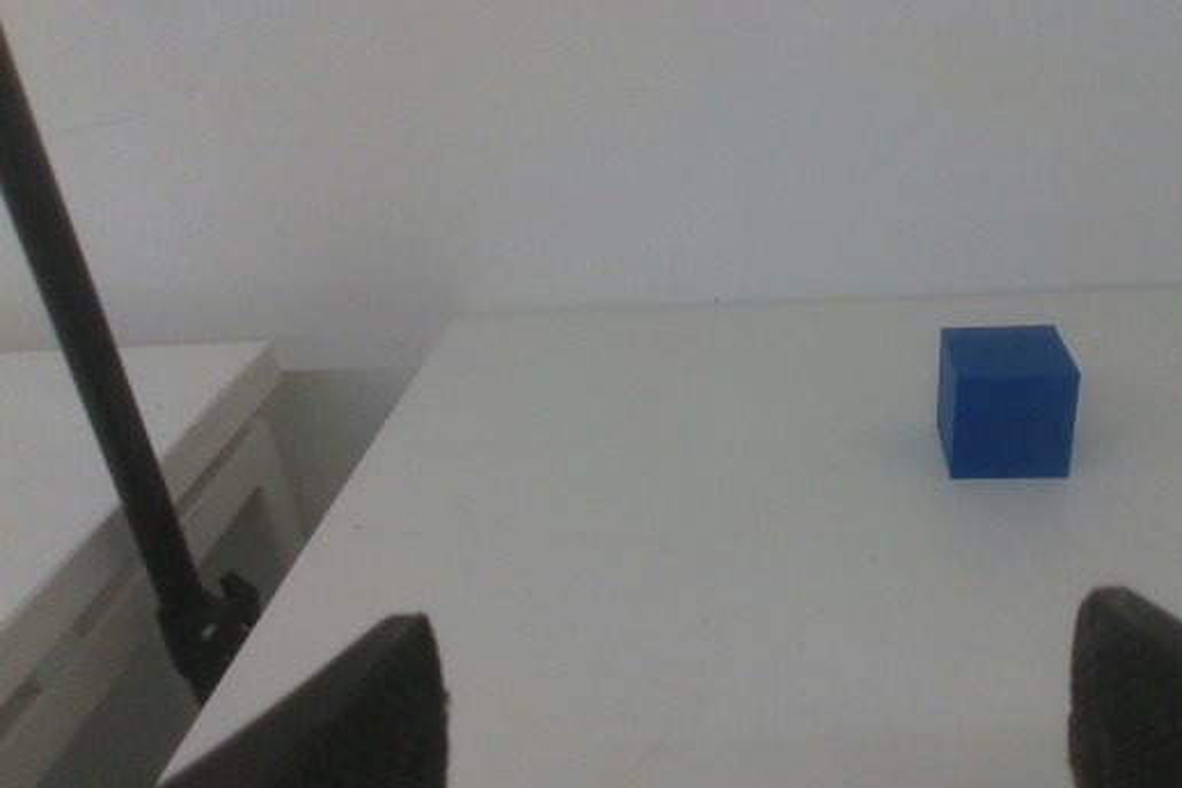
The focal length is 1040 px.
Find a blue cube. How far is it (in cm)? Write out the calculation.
Location: (1006, 399)
Endpoints: (1009, 326), (1009, 477)
Apparent size = 477 − 326 = 151 px
Real size ≈ 7.0 cm
Distance = focal length × real size / apparent size = 1040 × 7.0 / 151 = 48.2 cm
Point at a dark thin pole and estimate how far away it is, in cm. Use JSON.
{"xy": [104, 392], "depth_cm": 41.9}
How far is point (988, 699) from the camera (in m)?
0.344
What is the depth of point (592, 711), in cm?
34.9
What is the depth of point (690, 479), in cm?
47.6
